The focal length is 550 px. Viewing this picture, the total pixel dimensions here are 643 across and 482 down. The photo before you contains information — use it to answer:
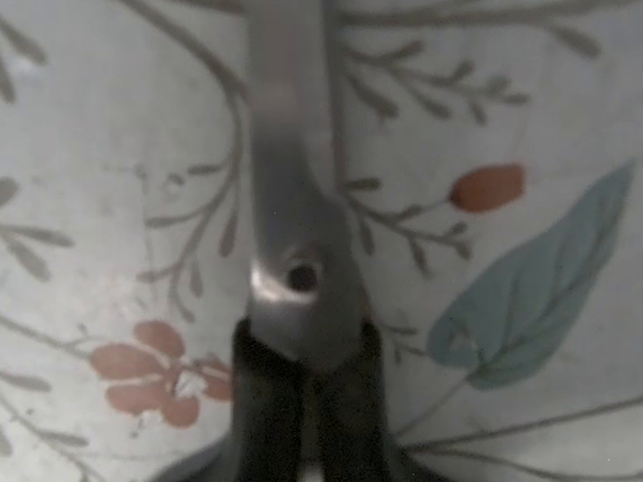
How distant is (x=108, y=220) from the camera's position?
2.56 inches

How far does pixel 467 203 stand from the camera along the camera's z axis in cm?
6.3

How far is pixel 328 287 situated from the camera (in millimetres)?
67

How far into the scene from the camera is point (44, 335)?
7.4cm

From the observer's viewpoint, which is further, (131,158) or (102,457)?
(102,457)

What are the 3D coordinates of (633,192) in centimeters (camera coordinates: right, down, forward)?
(3.6, -0.5, 6.3)

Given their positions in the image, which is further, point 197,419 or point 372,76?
point 197,419

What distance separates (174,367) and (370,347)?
1.07 inches

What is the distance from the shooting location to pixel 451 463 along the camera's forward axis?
0.277 feet

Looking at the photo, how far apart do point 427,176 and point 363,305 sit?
1.8 cm

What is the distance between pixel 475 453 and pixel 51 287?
2.53 inches

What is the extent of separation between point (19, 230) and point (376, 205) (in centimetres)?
4.3

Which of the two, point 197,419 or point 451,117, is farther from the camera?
point 197,419

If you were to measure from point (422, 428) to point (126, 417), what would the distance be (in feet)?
0.14

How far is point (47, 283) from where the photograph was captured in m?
0.07

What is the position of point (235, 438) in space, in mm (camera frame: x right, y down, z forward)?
(-11, 24, 73)

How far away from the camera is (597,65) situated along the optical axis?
0.184 feet

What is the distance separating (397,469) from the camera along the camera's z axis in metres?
0.08

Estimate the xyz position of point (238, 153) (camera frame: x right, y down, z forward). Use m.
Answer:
(-0.009, -0.009, 0.061)

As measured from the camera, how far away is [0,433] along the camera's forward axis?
0.271 feet

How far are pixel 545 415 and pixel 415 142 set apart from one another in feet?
0.15
